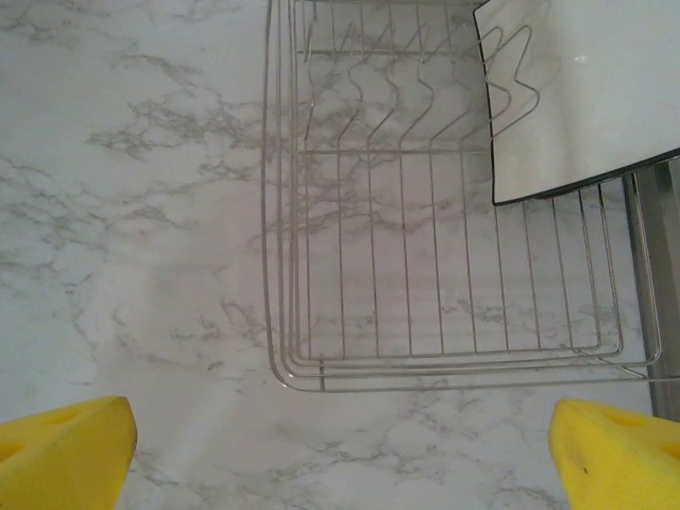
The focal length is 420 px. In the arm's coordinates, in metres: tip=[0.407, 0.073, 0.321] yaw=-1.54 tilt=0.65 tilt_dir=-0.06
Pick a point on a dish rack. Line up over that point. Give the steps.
Dish rack: at (407, 284)
Where the gripper would land: (323, 368)
Offset right in the image ~ 0.081 m
Offset up in the image ~ 0.080 m
Image right, in the arm's axes = (cos(yaw), sin(yaw)) = (cos(-1.54), sin(-1.54)) = (0.031, -1.000)
Image up, in the arm's axes = (-sin(yaw), cos(yaw)) = (1.000, 0.031)
Move = offset right * image right + offset up * image up = 0.081 * (0.031, -1.000) + 0.080 * (1.000, 0.031) = (0.083, -0.079) m
Target = tip + move = (0.407, 0.073) + (0.083, -0.079) = (0.490, -0.006) m
Length of the move = sqrt(0.083**2 + (-0.079)**2) = 0.115 m
Lined up before the move (within 0.02 m)? 0.115 >= 0.02, so no
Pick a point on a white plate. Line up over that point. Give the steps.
White plate: at (598, 61)
Where the gripper would land: (323, 368)
Offset right in the image ~ 0.195 m
Offset up in the image ~ 0.219 m
Image right, in the arm's axes = (cos(yaw), sin(yaw)) = (cos(-1.54), sin(-1.54)) = (0.031, -1.000)
Image up, in the arm's axes = (-sin(yaw), cos(yaw)) = (1.000, 0.031)
Move = offset right * image right + offset up * image up = 0.195 * (0.031, -1.000) + 0.219 * (1.000, 0.031) = (0.225, -0.188) m
Target = tip + move = (0.407, 0.073) + (0.225, -0.188) = (0.632, -0.115) m
Length of the move = sqrt(0.225**2 + (-0.188)**2) = 0.293 m
Lined up before the move (within 0.02 m)? 0.293 >= 0.02, so no
